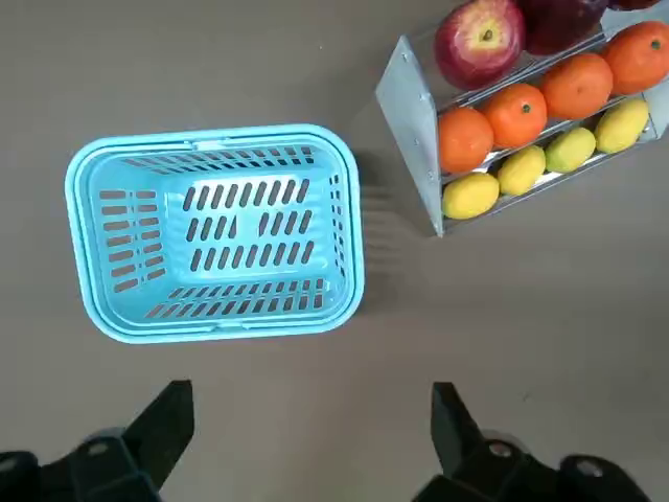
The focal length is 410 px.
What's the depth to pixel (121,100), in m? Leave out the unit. 0.595
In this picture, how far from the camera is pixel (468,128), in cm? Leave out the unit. 45.2
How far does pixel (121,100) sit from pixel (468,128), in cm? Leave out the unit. 49.4
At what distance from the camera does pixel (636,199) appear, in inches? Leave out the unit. 24.7
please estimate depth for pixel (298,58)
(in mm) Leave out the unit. 589
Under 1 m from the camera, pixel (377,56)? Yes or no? yes
